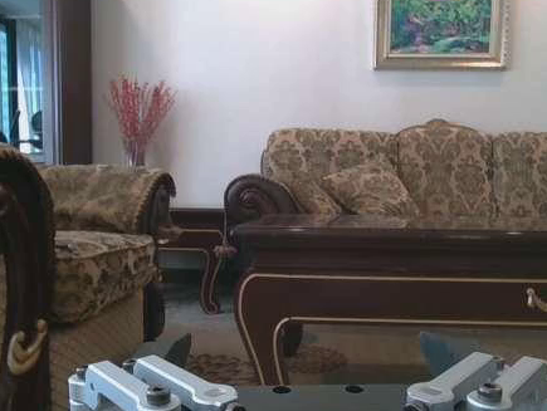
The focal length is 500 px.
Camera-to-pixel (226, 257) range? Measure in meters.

2.37

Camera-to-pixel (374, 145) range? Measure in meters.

2.90

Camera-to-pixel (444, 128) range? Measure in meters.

2.96

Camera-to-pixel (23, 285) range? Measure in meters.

0.99

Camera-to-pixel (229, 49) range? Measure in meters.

3.27

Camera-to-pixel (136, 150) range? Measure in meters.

3.12

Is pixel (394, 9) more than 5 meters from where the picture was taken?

no

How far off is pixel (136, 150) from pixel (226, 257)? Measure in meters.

1.14

